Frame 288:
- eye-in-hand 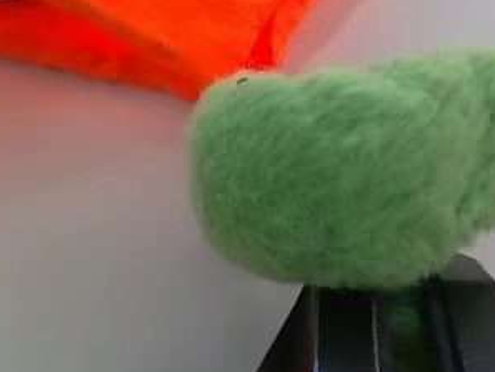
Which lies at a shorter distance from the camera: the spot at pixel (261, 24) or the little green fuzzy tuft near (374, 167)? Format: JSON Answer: {"value": "little green fuzzy tuft near (374, 167)"}
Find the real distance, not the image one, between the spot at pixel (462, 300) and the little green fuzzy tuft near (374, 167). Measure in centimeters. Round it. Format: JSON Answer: {"value_cm": 2}
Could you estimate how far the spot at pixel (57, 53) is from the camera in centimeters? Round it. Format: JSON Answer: {"value_cm": 15}
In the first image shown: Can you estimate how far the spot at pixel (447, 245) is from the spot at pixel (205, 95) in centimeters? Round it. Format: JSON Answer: {"value_cm": 3}
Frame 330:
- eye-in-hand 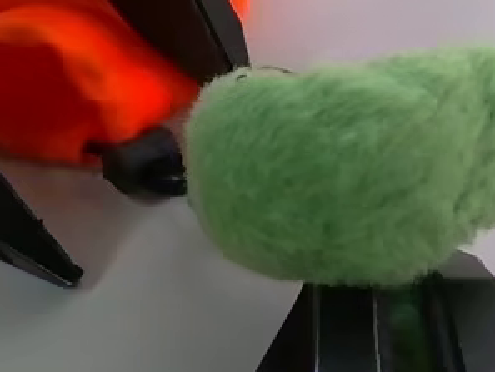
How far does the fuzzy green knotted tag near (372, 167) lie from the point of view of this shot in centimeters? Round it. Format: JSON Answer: {"value_cm": 7}
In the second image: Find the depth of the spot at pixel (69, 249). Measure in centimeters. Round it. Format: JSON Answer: {"value_cm": 13}
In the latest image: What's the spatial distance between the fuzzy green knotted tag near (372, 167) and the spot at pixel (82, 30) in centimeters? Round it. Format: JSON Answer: {"value_cm": 8}
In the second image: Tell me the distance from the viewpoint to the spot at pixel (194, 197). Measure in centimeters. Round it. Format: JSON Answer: {"value_cm": 8}
